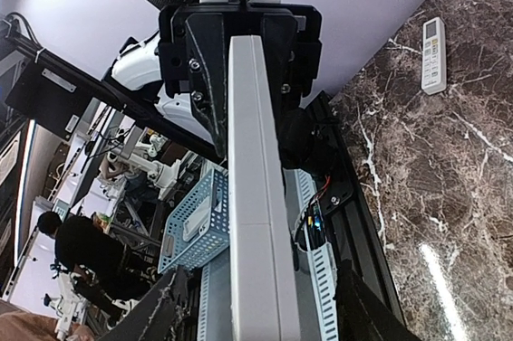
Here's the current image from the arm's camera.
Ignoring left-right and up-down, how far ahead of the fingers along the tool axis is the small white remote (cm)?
33.9 cm
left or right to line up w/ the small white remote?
right
